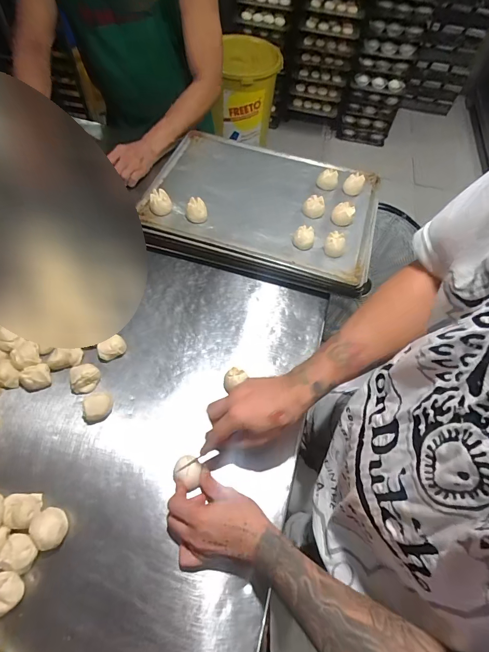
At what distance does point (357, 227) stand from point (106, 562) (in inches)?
27.22

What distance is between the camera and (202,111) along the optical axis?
2.834 feet

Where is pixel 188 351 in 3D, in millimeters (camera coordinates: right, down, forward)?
(-99, 45, 617)

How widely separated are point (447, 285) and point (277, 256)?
1.230 ft

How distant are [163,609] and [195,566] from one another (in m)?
0.062

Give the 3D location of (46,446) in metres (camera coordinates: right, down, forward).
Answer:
(-0.290, 0.177, 0.512)

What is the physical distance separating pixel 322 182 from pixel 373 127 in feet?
6.021

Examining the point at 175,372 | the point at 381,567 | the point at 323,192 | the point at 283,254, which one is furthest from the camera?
the point at 323,192

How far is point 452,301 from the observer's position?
0.313 m

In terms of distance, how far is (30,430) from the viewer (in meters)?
0.522

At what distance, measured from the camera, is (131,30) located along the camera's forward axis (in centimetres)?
78.1

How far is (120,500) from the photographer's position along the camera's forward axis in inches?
19.19

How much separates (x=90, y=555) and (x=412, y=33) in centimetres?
245.6

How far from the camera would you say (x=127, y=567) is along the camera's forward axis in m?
0.447

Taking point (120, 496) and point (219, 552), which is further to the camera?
point (120, 496)

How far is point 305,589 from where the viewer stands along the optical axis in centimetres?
34.9

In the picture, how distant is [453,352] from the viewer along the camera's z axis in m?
0.272

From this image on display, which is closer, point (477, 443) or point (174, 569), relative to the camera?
point (477, 443)

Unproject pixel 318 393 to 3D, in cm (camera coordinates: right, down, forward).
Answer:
(9.1, 8.3, 42.8)

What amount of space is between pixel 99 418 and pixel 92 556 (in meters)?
0.177

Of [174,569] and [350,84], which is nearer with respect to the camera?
[174,569]

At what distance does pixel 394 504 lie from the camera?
309mm

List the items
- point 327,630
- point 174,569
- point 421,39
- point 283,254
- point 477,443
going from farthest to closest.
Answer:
point 421,39 → point 283,254 → point 174,569 → point 327,630 → point 477,443
